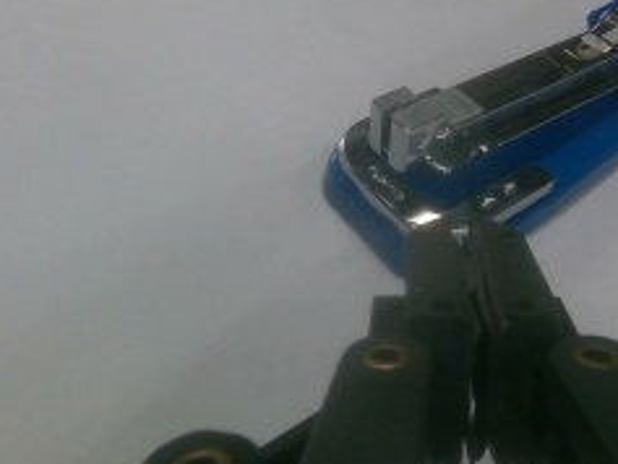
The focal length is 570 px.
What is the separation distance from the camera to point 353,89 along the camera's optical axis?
0.210 m

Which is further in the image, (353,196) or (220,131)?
(220,131)

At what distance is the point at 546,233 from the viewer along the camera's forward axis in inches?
6.38

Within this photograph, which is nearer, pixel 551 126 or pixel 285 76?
pixel 551 126

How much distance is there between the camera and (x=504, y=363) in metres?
0.073

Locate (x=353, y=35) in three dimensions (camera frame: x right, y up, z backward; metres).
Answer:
(0.019, 0.081, -0.233)

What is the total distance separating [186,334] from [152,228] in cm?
3.9

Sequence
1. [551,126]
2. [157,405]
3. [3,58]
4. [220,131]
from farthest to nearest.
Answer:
[3,58] → [220,131] → [551,126] → [157,405]

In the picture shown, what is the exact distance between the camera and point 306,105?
0.206 metres

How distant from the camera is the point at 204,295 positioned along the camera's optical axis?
15.8 cm

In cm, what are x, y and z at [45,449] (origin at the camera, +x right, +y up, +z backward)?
(-5.7, -4.8, -13.5)

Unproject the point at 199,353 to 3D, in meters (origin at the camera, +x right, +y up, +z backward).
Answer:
(-0.026, -0.030, -0.147)

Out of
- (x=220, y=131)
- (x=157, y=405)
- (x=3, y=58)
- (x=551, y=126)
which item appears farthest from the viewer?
(x=3, y=58)

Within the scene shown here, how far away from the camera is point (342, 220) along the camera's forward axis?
17.1 centimetres

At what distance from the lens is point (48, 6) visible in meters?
0.253

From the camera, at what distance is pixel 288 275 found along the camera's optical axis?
16.0cm

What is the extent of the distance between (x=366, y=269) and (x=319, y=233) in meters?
0.019

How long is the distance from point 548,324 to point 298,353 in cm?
8.2

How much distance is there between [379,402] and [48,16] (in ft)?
0.791

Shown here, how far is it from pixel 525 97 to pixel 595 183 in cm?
4.3

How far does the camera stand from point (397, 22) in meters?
0.238

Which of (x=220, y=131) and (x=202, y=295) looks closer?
(x=202, y=295)

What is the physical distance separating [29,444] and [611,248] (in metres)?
0.157
